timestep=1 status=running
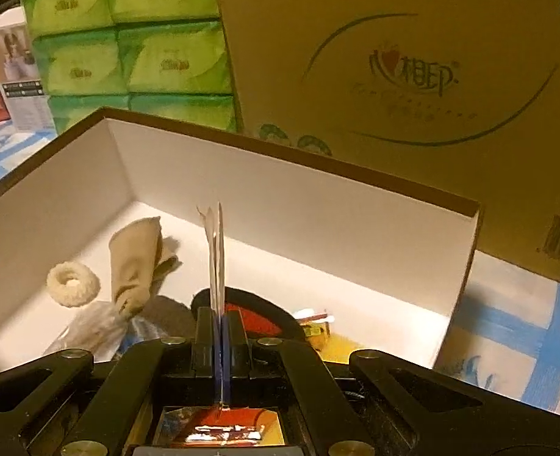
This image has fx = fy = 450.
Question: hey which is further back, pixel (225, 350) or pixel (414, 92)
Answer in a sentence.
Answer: Between pixel (225, 350) and pixel (414, 92), the object deeper in the scene is pixel (414, 92).

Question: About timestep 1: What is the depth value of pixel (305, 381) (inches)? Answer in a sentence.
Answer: Pixel (305, 381) sits 3 inches from the camera.

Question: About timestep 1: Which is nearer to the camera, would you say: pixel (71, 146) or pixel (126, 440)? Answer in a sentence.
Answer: Measured from the camera, the closer of pixel (71, 146) and pixel (126, 440) is pixel (126, 440).

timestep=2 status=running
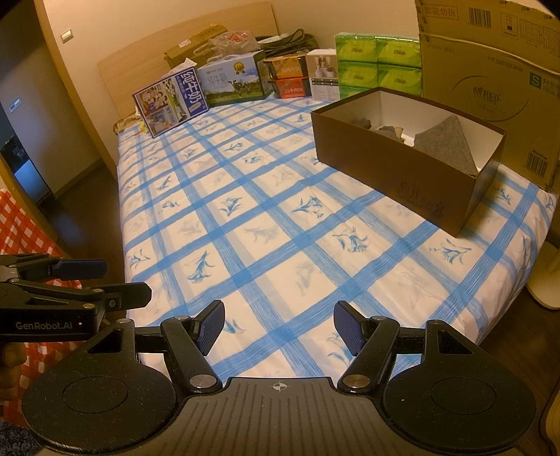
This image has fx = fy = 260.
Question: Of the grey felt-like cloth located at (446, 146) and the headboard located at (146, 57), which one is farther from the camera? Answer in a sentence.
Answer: Of the headboard located at (146, 57) and the grey felt-like cloth located at (446, 146), the camera is farther from the headboard.

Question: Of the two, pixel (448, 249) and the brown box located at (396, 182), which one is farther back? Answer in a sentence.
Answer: Of pixel (448, 249) and the brown box located at (396, 182), the one farther from the camera is the brown box located at (396, 182).

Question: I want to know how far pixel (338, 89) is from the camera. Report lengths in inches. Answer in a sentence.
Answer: Pixel (338, 89) has a depth from the camera of 30 inches.

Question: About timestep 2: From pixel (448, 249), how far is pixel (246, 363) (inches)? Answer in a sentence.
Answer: In the real scene, pixel (448, 249) and pixel (246, 363) are separated by 13 inches, point to point.

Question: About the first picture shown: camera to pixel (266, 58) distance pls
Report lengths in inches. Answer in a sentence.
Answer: Pixel (266, 58) is at a depth of 16 inches.

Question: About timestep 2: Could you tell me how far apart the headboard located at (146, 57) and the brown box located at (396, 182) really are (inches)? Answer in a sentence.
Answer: Between the headboard located at (146, 57) and the brown box located at (396, 182), the distance is 70 inches.

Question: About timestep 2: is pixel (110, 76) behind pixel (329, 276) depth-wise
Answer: Yes.

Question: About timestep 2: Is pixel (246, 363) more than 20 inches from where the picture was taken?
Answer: No.

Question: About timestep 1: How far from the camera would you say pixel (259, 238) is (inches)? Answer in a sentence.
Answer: Pixel (259, 238) has a depth from the camera of 16 inches.

